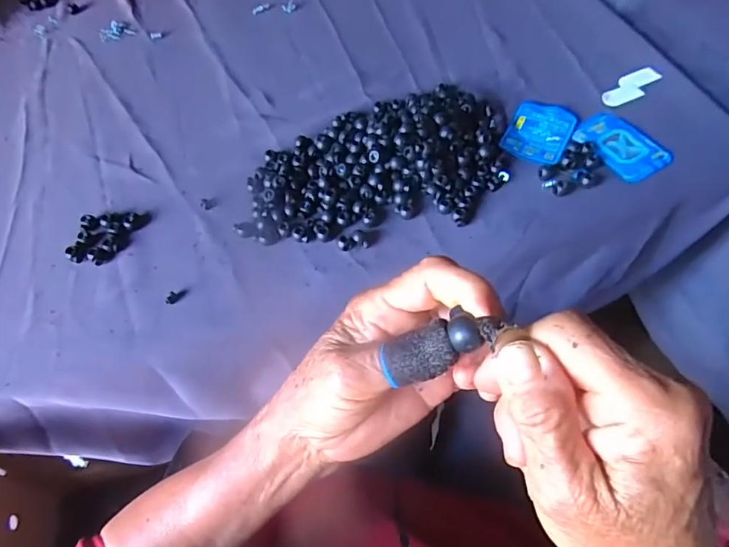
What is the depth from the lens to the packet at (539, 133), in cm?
54.4
